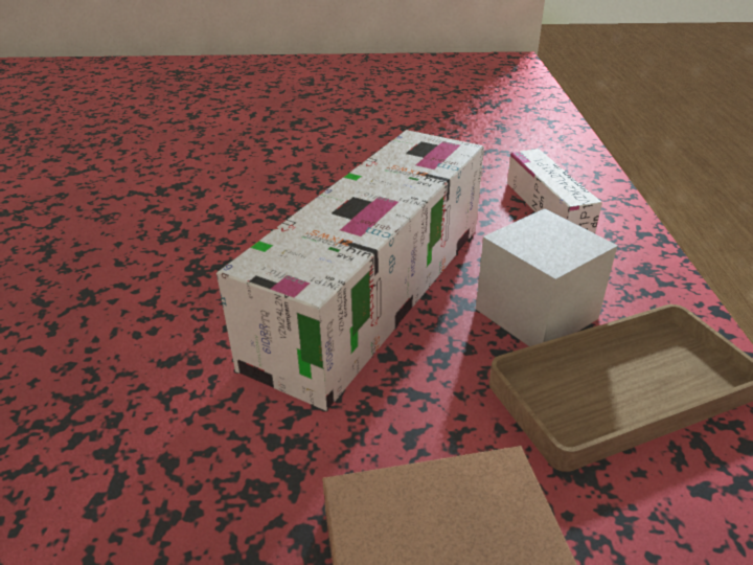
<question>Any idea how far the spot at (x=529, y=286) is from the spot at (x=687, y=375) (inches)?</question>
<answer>3.4</answer>
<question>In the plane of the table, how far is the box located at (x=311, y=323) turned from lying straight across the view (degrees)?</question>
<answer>61</answer>
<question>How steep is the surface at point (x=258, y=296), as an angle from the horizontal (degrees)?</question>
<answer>90</answer>
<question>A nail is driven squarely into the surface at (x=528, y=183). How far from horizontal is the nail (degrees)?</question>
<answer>0</answer>
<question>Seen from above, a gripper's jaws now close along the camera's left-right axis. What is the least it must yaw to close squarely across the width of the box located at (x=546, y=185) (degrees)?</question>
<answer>15</answer>
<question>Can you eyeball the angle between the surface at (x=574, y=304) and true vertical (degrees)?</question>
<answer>0</answer>
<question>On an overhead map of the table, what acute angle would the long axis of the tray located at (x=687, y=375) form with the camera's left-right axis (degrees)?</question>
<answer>22</answer>
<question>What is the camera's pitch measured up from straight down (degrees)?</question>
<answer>54</answer>
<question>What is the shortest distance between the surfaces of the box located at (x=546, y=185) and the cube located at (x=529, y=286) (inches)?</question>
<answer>2.0</answer>
